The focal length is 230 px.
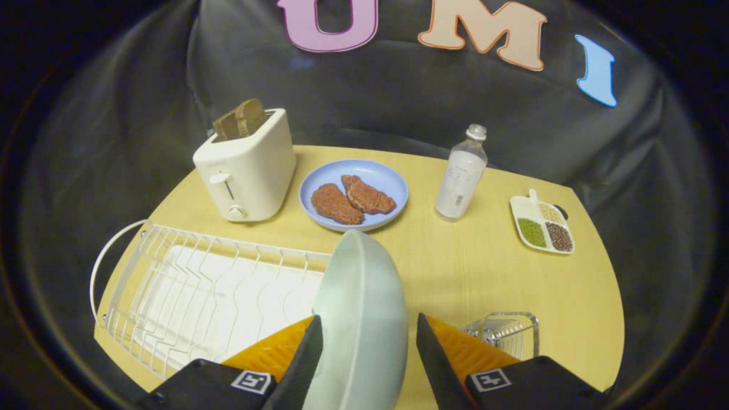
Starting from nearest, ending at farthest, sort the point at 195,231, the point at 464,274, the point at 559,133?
the point at 464,274 → the point at 195,231 → the point at 559,133

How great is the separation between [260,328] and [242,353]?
0.718 ft

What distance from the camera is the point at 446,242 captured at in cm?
37.4

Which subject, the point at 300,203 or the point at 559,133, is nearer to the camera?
the point at 300,203

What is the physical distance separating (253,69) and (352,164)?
1.691ft

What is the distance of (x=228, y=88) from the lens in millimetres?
595

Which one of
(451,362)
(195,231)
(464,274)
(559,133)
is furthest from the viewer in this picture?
(559,133)

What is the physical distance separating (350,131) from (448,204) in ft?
1.557

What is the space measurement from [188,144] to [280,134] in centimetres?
48.8

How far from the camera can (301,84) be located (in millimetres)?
609

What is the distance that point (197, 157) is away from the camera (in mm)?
292

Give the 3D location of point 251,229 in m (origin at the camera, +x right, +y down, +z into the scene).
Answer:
(-0.209, 0.046, 0.396)

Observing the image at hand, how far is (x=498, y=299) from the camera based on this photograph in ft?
0.946

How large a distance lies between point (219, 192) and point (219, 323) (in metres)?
0.233

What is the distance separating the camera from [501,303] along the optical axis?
0.282m

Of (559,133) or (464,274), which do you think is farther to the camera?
(559,133)

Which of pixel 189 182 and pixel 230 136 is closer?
pixel 230 136

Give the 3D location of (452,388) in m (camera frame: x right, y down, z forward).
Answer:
(0.032, 0.077, 0.055)

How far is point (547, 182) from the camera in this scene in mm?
524

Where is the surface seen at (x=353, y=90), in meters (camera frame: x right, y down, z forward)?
(-0.037, -0.388, 0.613)

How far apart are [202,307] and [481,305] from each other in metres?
0.432

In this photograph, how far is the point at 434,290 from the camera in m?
0.309

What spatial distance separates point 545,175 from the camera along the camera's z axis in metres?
0.585
